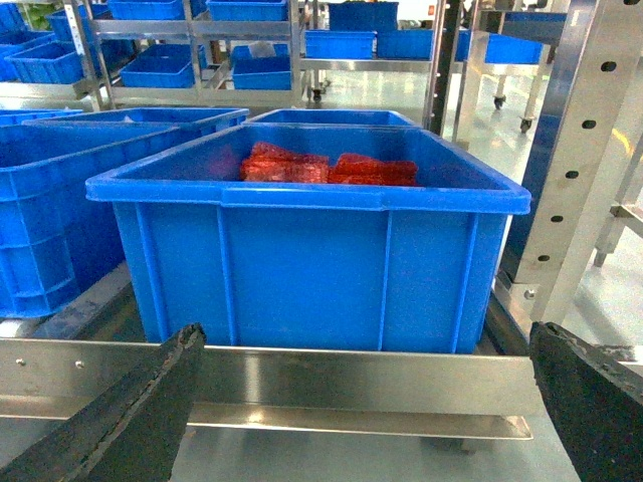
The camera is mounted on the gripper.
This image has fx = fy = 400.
Query: Report the depth value at point (49, 394). In cm, please. A rough figure will do.
Result: 37 cm.
Query: Estimate how far from the lens point (399, 263) is. In cm, please. A rough figure will do.
Result: 32 cm.
Query: What is the distance between the camera and point (193, 237)? In cm, please. A rough figure will do.
Result: 33 cm.
Query: Estimate depth: point (204, 247). In cm, please. A rough figure will do.
Result: 33 cm.
Query: Between point (268, 324) and point (124, 116), which is further from where the shot was taken?
Result: Point (124, 116).
